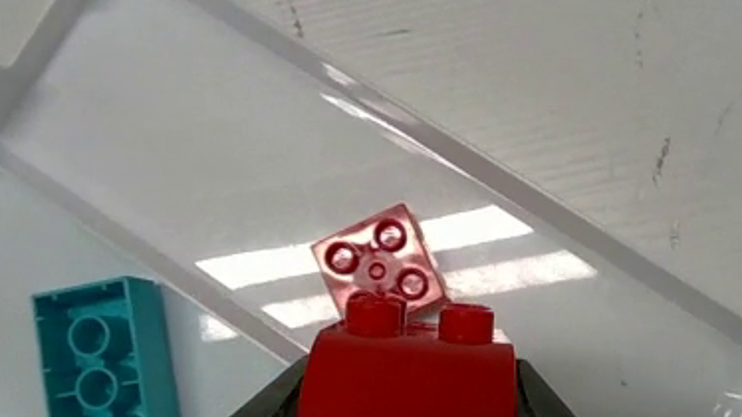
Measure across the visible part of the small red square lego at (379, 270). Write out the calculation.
Actual size ≈ 3.5 cm
Endpoints: (330, 293), (428, 249)
Apparent size = √((428 - 330)² + (293 - 249)²) = 107 px
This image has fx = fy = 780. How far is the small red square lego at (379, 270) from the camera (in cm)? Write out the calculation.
Distance = focal length × actual size / apparent size = 780 × 3.5 / 107 = 25.5 cm
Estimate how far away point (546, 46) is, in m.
0.26
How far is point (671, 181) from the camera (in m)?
0.25
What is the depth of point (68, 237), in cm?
25.9
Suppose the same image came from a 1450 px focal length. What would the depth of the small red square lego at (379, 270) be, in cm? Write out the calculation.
Distance = focal length × actual size / apparent size = 1450 × 3.5 / 107 = 47.4 cm
